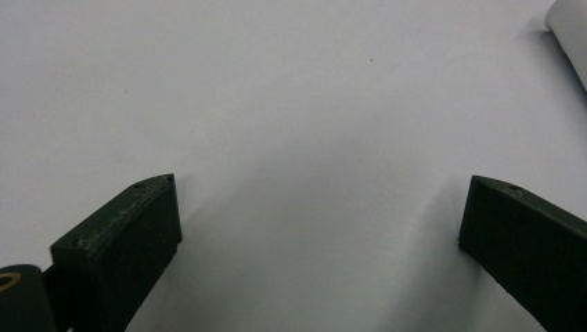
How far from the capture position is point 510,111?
0.395 ft

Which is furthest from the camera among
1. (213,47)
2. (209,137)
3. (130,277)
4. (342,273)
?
(213,47)

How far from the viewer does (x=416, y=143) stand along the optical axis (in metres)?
0.11

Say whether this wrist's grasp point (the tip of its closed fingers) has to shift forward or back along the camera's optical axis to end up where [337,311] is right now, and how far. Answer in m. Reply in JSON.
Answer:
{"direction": "back", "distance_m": 0.024}

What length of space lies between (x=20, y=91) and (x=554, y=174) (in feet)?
0.70

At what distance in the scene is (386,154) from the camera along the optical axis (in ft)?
0.37

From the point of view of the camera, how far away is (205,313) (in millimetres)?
88

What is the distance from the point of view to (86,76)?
130 millimetres

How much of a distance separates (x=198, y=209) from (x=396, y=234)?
6.7cm

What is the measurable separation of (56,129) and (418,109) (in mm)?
145

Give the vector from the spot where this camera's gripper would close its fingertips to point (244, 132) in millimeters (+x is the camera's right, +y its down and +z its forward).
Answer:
(-29, -20, 4)

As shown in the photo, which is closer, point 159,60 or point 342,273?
point 342,273

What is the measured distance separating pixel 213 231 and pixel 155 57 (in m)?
0.09

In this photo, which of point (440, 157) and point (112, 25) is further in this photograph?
point (112, 25)

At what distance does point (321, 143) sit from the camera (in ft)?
0.38

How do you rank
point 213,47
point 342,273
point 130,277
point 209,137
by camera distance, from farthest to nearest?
point 213,47 → point 209,137 → point 342,273 → point 130,277

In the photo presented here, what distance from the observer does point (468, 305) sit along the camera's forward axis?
0.09 meters

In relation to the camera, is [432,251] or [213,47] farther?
[213,47]

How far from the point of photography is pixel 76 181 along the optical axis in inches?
4.24

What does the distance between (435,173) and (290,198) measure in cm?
5.3

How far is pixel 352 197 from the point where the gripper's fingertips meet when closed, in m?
0.01

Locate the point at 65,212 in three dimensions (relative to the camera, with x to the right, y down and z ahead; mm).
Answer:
(-78, 16, 102)

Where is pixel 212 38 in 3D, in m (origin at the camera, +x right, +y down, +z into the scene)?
(-0.037, -0.060, 0.141)

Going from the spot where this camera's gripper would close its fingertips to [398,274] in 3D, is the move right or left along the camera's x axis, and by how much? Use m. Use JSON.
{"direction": "right", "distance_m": 0.022}

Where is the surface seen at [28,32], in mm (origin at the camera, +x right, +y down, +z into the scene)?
(-127, -64, 143)

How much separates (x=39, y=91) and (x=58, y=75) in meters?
0.01

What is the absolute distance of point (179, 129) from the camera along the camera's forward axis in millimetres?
118
